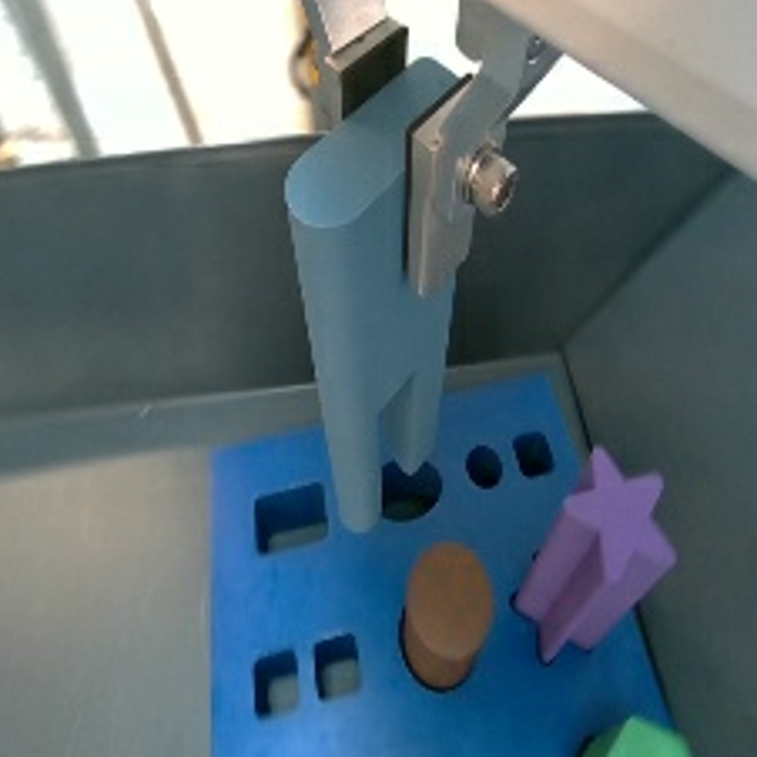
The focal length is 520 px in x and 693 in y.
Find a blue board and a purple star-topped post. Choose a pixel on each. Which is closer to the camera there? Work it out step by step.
Blue board: pixel (306, 611), depth ≈ 29.1 cm
Purple star-topped post: pixel (604, 551), depth ≈ 20.3 cm
Compare the depths: 20.3 < 29.1
Closer: purple star-topped post
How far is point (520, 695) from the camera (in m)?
0.271
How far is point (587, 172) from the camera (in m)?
0.353
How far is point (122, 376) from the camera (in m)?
0.397
